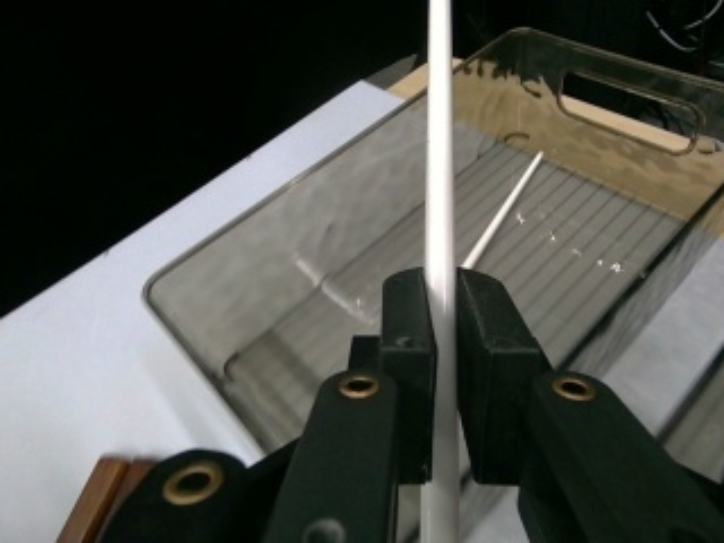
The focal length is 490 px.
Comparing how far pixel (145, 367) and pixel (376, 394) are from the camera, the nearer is pixel (376, 394).
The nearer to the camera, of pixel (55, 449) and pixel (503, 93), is pixel (55, 449).
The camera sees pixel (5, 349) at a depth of 32 cm.
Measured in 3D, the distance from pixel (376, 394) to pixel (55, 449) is 27 cm.
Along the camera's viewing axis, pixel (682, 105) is 24 cm out.
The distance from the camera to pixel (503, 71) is 31 cm.
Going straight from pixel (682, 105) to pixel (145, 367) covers 32 cm.
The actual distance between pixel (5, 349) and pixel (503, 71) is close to 36 cm.
